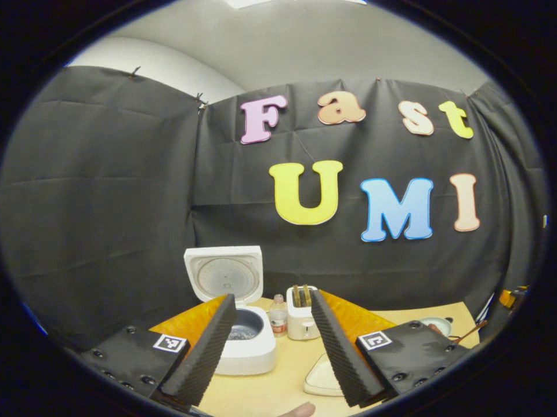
Of the point at (375, 102) and the point at (265, 122), the one sitting further away is the point at (265, 122).
The point at (377, 211) and the point at (140, 310) are 131.7 cm apart.
The distance from the point at (265, 122) to the point at (114, 174) is 90.5 cm.
distance from the point at (393, 164) to the point at (117, 178) is roughly 132.4 cm
